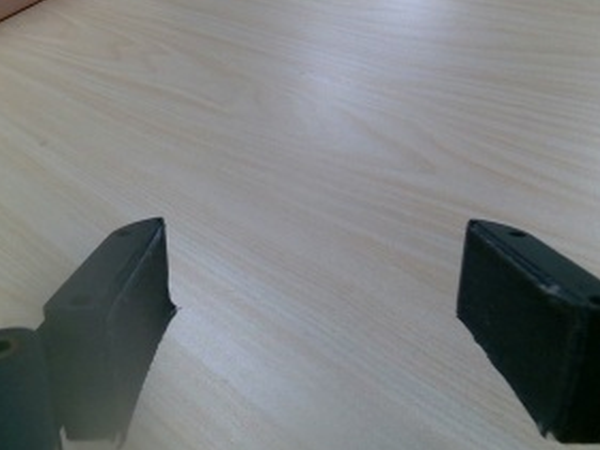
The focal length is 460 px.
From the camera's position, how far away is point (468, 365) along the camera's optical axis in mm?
158

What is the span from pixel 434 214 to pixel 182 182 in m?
0.122

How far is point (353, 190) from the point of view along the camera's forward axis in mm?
216

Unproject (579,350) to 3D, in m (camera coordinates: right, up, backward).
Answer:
(0.040, -0.018, -0.069)

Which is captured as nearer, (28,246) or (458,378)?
(458,378)

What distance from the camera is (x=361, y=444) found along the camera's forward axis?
0.145 meters

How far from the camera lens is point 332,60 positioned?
291mm

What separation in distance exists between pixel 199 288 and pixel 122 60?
0.215m

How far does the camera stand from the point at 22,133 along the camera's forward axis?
0.278m

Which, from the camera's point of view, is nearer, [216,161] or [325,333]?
[325,333]

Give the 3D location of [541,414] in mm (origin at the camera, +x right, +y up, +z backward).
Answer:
(39, -31, -77)

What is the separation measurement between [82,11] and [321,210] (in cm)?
32.5

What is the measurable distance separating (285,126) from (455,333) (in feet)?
0.461

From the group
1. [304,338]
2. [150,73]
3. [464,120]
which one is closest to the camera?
[304,338]

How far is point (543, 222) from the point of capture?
0.193 metres

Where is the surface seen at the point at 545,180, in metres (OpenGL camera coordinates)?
(0.107, 0.020, -0.208)

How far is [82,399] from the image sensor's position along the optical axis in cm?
6.7

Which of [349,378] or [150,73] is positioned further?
[150,73]

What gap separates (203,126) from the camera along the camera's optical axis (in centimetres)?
26.0

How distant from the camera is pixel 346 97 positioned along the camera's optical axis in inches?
10.41

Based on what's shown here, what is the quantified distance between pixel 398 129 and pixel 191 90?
13.2cm

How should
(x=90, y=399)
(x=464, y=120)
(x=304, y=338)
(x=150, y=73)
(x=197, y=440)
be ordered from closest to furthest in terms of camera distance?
(x=90, y=399) < (x=197, y=440) < (x=304, y=338) < (x=464, y=120) < (x=150, y=73)

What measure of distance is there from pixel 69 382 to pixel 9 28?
43.3cm
